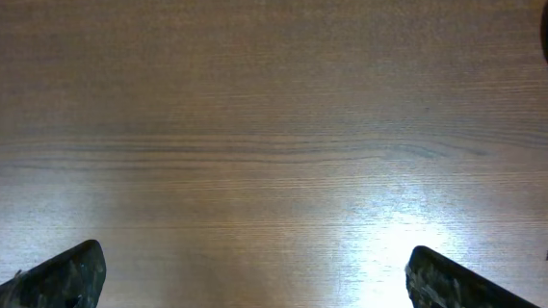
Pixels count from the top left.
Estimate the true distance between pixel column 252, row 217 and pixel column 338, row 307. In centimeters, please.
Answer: About 15.4 centimeters, straight-line.
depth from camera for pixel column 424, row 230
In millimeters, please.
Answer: Maybe 343 millimeters.
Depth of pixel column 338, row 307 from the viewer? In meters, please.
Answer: Maybe 0.372 meters.
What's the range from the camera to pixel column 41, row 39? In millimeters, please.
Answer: About 281 millimeters.
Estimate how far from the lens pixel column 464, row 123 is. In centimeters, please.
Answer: Its depth is about 31.0 centimeters.
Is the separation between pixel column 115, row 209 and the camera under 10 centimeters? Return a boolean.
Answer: False
